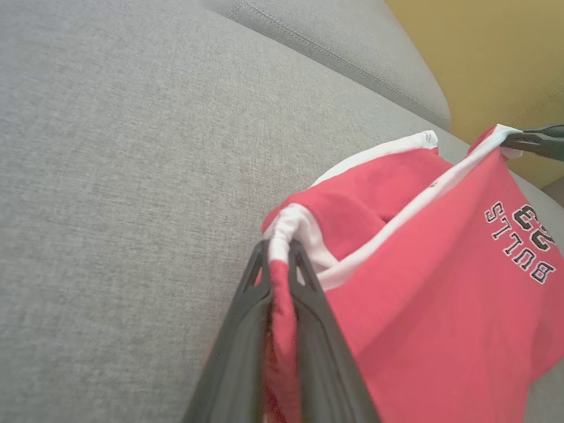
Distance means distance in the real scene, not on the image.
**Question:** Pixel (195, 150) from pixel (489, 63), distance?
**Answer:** Around 75 cm.

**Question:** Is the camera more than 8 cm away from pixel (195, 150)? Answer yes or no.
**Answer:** Yes.

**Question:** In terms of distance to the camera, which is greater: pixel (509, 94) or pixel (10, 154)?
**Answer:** Pixel (509, 94).

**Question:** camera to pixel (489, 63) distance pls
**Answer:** Around 62 cm.

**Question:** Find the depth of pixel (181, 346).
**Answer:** Around 10 cm.

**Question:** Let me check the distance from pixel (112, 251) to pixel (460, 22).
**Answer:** Around 95 cm.

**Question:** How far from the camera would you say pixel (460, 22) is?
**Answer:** Around 71 cm.

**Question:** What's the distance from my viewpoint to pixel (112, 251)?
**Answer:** Around 11 cm.

